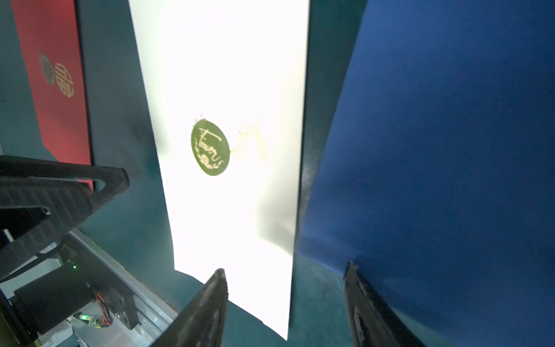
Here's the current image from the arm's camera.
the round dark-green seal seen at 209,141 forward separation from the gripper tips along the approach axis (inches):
1.7
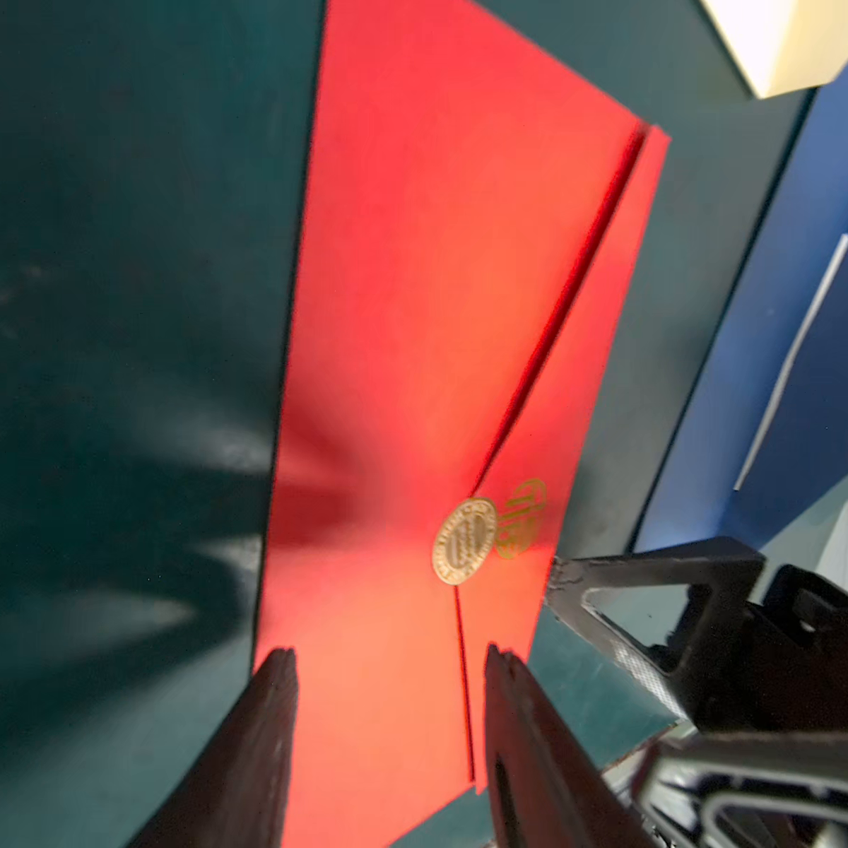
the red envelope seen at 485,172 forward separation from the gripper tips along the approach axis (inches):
2.0
